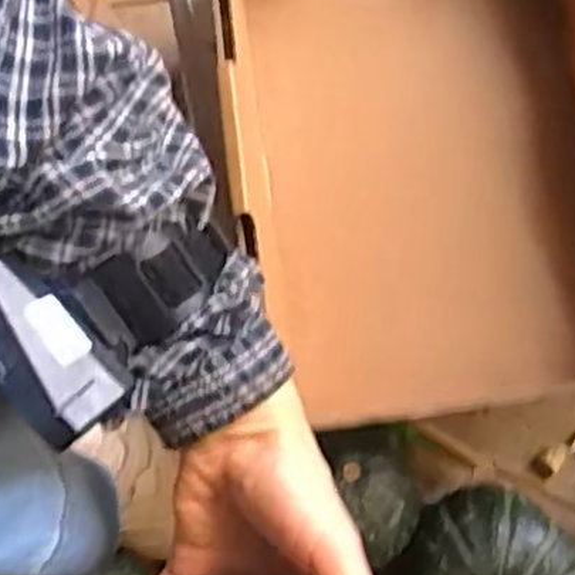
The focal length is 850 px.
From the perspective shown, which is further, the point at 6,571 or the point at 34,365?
the point at 6,571

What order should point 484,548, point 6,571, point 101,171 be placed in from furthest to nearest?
1. point 484,548
2. point 6,571
3. point 101,171

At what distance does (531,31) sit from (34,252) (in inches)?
12.63

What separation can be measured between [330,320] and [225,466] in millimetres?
151

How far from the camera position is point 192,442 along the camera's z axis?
35.5 centimetres

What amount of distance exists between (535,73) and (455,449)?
0.242 metres

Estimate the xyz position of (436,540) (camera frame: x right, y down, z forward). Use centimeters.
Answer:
(8.5, 14.3, 48.0)

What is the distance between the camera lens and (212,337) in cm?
33.7

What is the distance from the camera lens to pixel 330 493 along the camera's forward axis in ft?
1.124

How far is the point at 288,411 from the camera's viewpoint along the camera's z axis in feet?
1.169

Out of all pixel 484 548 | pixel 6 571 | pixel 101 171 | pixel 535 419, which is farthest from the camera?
pixel 535 419

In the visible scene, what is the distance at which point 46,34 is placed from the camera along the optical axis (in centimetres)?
31.4

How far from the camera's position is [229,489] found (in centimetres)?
35.3

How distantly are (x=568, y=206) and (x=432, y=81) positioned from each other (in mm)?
112

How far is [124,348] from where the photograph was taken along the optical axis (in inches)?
13.35

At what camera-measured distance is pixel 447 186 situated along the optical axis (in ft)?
1.622

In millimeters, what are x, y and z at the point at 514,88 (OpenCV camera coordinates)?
(136, -120, 491)

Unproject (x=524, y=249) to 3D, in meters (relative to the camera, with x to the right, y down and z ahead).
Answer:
(0.138, -0.022, 0.477)

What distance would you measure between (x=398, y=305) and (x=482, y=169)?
97mm

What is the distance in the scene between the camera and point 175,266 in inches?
13.38

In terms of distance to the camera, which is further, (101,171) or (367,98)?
(367,98)

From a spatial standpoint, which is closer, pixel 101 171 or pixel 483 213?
pixel 101 171

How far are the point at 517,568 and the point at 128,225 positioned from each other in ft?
0.974
